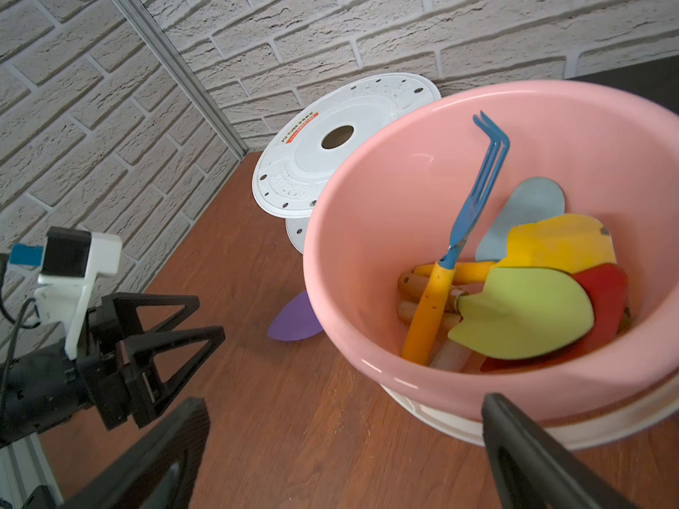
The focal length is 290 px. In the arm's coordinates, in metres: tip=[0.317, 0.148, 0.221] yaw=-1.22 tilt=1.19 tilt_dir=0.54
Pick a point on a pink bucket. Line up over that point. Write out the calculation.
Pink bucket: at (638, 170)
Where the gripper would land: (452, 465)
Error right in the picture ≈ 0.149 m
Error up in the picture ≈ 0.111 m
Picture right, in the arm's axes = (cos(yaw), sin(yaw)) = (cos(-1.22), sin(-1.22)) = (0.344, -0.939)
Picture up, in the arm's axes = (-sin(yaw), cos(yaw)) = (0.939, 0.344)
Move = error right × picture right + error up × picture up = 0.149 × (0.344, -0.939) + 0.111 × (0.939, 0.344) = (0.155, -0.102) m
Target = tip + move = (0.317, 0.148) + (0.155, -0.102) = (0.472, 0.046) m
Length of the move = √(0.155² + (-0.102)²) = 0.186 m
Lined up before the move (within 0.02 m)? 0.186 ≥ 0.02, so no
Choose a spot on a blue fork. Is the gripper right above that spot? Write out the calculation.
Blue fork: at (425, 322)
Where the gripper would land: (452, 465)
Error right in the picture ≈ 0.009 m (measured in the arm's xy plane; from this camera angle, the point appears left of the landing spot)
Error up in the picture ≈ 0.091 m
Picture right, in the arm's axes = (cos(yaw), sin(yaw)) = (cos(-1.22), sin(-1.22)) = (0.344, -0.939)
Picture up, in the arm's axes = (-sin(yaw), cos(yaw)) = (0.939, 0.344)
Move = error right × picture right + error up × picture up = 0.009 × (0.344, -0.939) + 0.091 × (0.939, 0.344) = (0.089, 0.023) m
Target = tip + move = (0.317, 0.148) + (0.089, 0.023) = (0.406, 0.171) m
Length of the move = √(0.089² + 0.023²) = 0.092 m
Lined up (within 0.02 m)? 0.092 ≥ 0.02, so no
